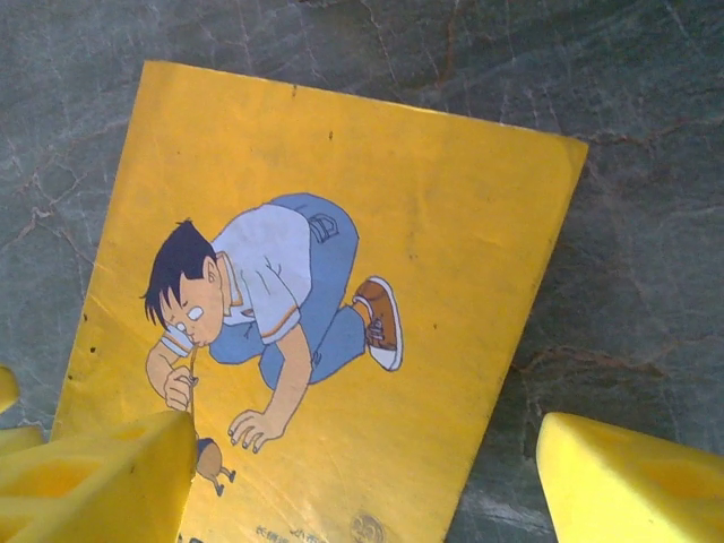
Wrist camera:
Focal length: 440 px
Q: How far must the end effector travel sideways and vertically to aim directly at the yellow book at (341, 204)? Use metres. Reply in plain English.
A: 0.007 meters left and 0.036 meters up, roughly.
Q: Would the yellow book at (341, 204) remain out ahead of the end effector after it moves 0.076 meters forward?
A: No
